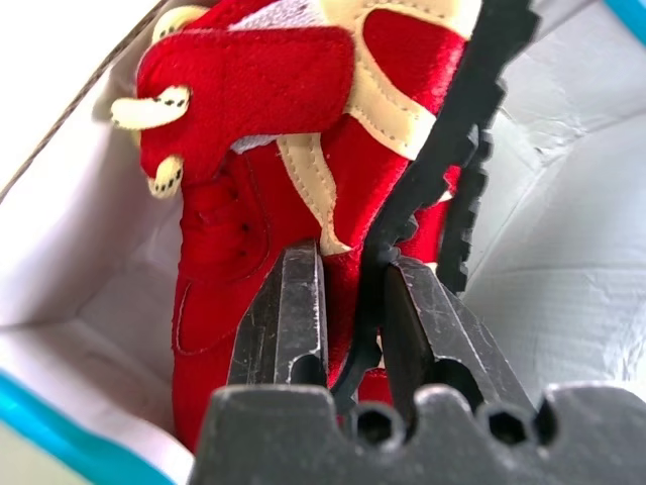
The distance from the surface at (275, 219) to the surface at (490, 248) is 24 cm.
From where the picture was taken, the surface at (311, 136) is about 9 cm away.
The surface at (408, 62) and the surface at (323, 163) are 3 cm apart.
Ranking the surface at (275, 219) and the surface at (414, 142) by depth, the farther comes out as the surface at (275, 219).
The camera's distance to the surface at (490, 248) comes out to 30 cm.
The surface at (323, 163) is at a depth of 9 cm.
The estimated depth of the surface at (408, 62) from the camera is 7 cm.
In camera coordinates, the surface at (320, 102) has a depth of 8 cm.
